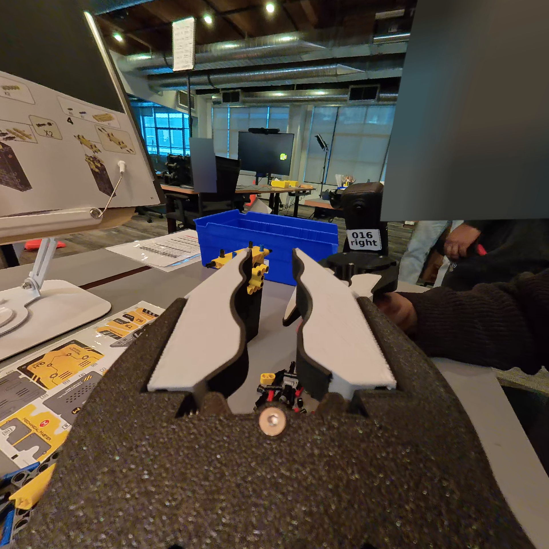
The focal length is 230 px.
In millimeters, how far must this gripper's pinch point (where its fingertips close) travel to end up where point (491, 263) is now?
792

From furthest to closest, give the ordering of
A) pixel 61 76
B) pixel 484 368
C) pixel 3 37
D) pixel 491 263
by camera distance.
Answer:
pixel 491 263, pixel 484 368, pixel 61 76, pixel 3 37

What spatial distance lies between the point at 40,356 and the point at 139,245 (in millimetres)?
391

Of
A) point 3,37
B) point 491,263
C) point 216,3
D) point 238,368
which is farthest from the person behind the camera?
point 216,3

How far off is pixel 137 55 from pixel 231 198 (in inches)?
213.83

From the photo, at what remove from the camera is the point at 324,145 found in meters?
4.725

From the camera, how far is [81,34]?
28.8 cm

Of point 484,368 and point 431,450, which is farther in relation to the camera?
point 484,368

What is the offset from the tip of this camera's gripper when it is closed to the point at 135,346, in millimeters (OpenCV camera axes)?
(-44, 37, -79)

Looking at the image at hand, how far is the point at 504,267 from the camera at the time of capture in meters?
0.626

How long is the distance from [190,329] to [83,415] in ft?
0.109

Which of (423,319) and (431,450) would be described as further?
(423,319)

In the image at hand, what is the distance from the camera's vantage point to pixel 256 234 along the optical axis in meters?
0.435

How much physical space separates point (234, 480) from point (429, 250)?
1950 mm

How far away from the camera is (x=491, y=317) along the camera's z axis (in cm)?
30.4

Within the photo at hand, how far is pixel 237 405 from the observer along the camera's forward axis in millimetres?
218

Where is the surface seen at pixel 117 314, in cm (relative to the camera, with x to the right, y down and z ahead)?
(-22.2, 5.7, 32.6)

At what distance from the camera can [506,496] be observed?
0.567ft

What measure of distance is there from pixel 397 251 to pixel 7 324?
3981mm

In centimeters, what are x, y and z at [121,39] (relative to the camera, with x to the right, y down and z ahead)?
(-319.7, -491.4, 481.8)

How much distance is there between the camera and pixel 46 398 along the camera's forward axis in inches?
8.09

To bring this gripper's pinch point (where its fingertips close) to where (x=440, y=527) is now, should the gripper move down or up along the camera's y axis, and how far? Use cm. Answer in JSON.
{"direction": "down", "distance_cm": 5.7}

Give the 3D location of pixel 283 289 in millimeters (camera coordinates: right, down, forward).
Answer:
(18, 29, 449)

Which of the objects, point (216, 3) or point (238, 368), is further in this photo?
point (216, 3)

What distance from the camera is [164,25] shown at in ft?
13.554

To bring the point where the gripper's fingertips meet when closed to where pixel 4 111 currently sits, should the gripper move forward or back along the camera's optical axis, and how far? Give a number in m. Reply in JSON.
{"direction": "forward", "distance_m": 0.060}

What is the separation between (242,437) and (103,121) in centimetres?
40.1
